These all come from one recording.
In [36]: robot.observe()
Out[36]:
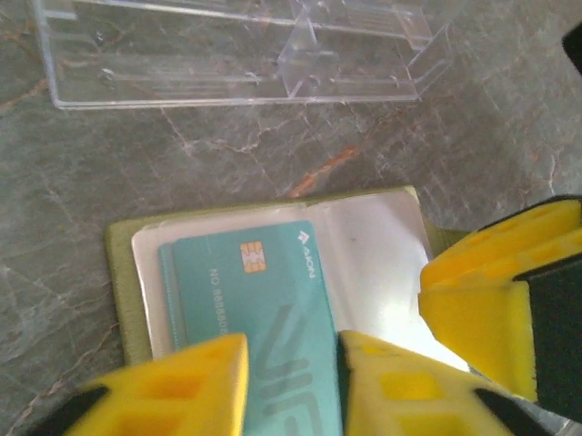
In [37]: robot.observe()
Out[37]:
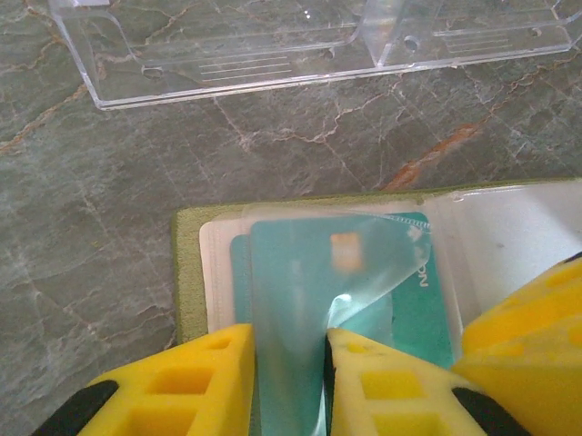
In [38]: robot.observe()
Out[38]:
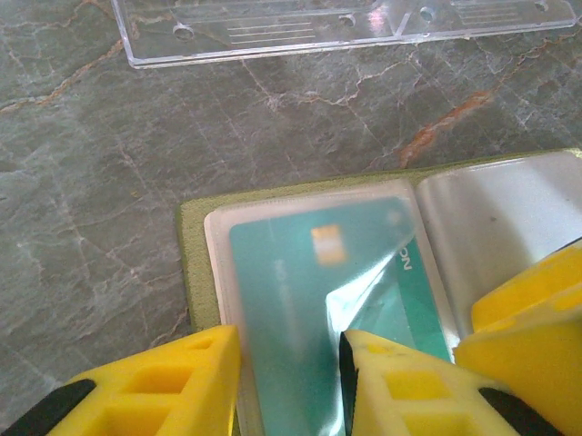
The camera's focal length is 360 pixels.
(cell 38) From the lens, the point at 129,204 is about 10.4 centimeters away.
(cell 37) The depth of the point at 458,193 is 12.1 centimeters.
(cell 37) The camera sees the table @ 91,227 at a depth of 10.2 centimeters.
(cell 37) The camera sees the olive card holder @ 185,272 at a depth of 10.2 centimeters.
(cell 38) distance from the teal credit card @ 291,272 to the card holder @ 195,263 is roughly 2.7 centimeters
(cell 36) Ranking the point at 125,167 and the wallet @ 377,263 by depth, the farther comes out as the wallet @ 377,263.
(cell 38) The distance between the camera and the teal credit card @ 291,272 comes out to 10.0 centimeters.
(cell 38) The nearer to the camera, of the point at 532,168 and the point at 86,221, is the point at 86,221.
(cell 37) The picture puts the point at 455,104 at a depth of 13.8 centimeters.
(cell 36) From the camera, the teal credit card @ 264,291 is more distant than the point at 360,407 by 7.3 centimeters.
